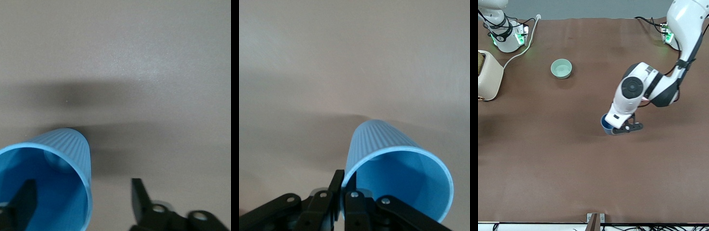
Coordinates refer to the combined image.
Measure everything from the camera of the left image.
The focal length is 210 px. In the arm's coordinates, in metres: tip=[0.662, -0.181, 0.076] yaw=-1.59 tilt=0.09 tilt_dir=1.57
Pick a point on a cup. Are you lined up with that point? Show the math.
Cup: at (39, 177)
Going straight down, the gripper lands at: (93, 154)
Offset right in the picture ≈ -0.056 m
Offset up in the picture ≈ -0.019 m
Picture right, in the arm's axes = (cos(yaw), sin(yaw)) = (cos(-1.59), sin(-1.59)) = (-0.019, -1.000)
Picture up, in the arm's axes = (-sin(yaw), cos(yaw)) = (1.000, -0.019)
Move = offset right × picture right + offset up × picture up = -0.056 × (-0.019, -1.000) + (-0.019) × (1.000, -0.019) = (-0.018, 0.056) m
Goal = tip + move = (0.662, -0.181) + (-0.018, 0.056) = (0.644, -0.125) m
Length of the move = √((-0.018)² + 0.056²) = 0.059 m
Lined up (within 0.02 m)? 0.059 ≥ 0.02, so no
